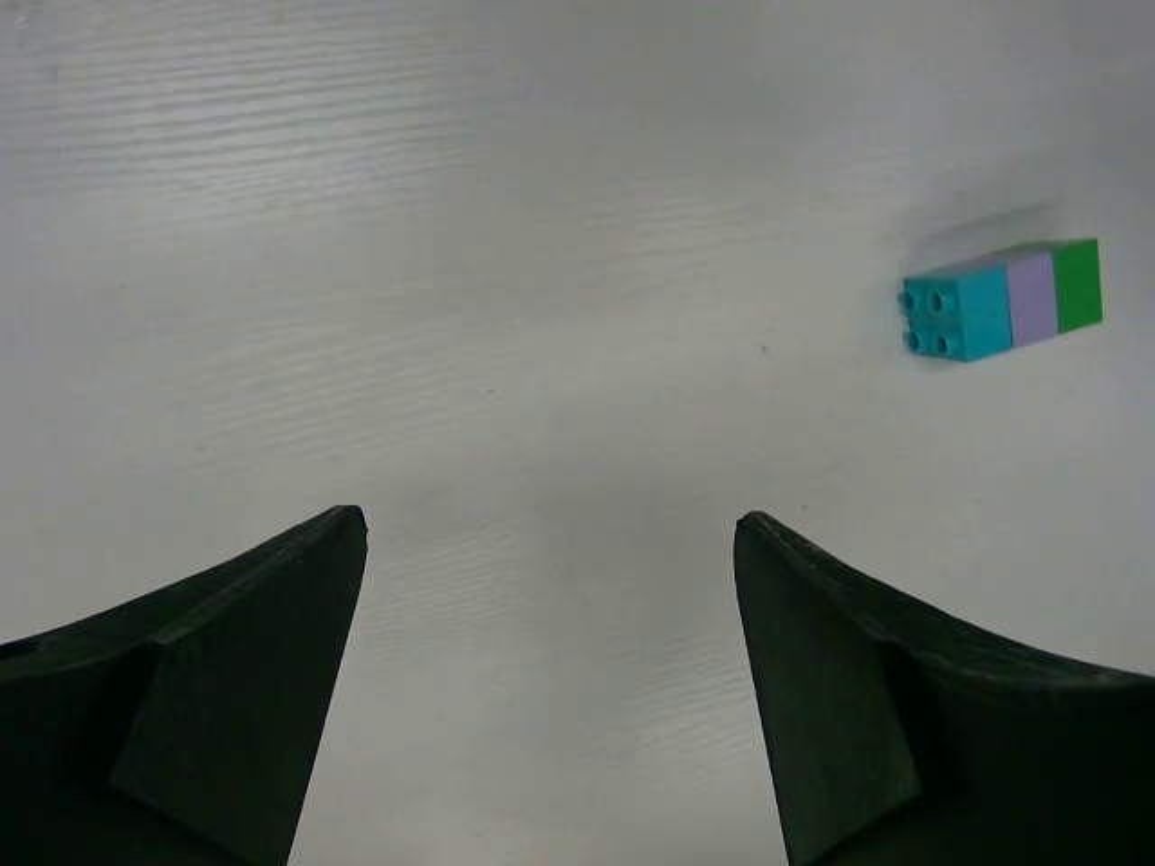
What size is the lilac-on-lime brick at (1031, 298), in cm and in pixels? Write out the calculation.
Real span ~ 3.1 cm
Edge pixels: (1028, 257), (1036, 342)
Span in pixels = sqrt((1036 - 1028)**2 + (342 - 257)**2) = 85 px
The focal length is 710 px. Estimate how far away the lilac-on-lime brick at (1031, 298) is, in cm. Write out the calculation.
Depth = focal length * real span / span in pixels = 710 * 3.1 / 85 = 25.9 cm
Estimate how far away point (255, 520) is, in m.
0.253
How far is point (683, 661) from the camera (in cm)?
29.7
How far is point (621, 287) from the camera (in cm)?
25.8
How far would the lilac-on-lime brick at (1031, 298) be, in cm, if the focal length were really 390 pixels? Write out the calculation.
Depth = focal length * real span / span in pixels = 390 * 3.1 / 85 = 14.2 cm
